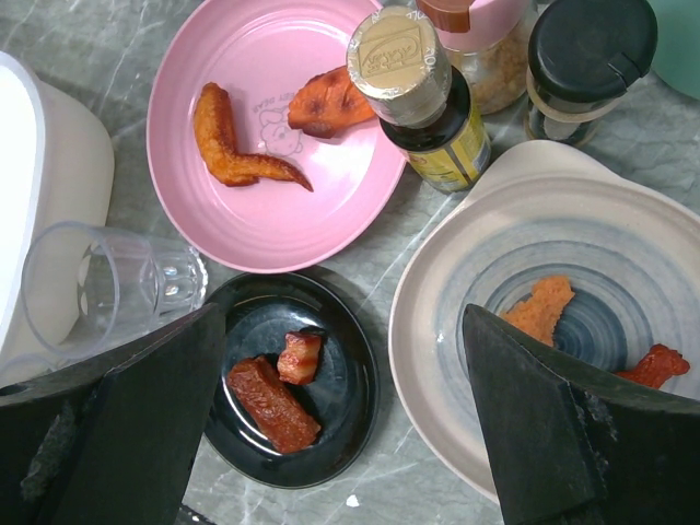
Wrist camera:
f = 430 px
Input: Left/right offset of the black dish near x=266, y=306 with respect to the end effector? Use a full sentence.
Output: Centering the tool tip on the black dish calls for a sideways translation of 0.060 meters left.
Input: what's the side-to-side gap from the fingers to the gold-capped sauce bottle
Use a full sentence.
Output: To be in line with the gold-capped sauce bottle, the fingertips should slide 0.017 meters right.
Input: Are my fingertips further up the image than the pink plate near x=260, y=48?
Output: No.
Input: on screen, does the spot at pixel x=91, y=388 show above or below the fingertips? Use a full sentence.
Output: In the 2D image, the spot at pixel x=91, y=388 is below the fingertips.
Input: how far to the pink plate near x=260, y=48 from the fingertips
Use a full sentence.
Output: The gap from the gripper tips to the pink plate is around 0.238 meters.
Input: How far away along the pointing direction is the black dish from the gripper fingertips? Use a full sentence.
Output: Looking down the gripper's axis, the fingertips are behind the black dish by 0.087 meters.
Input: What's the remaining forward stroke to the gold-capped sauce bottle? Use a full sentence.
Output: The axial distance from the jaws to the gold-capped sauce bottle is 0.041 meters.
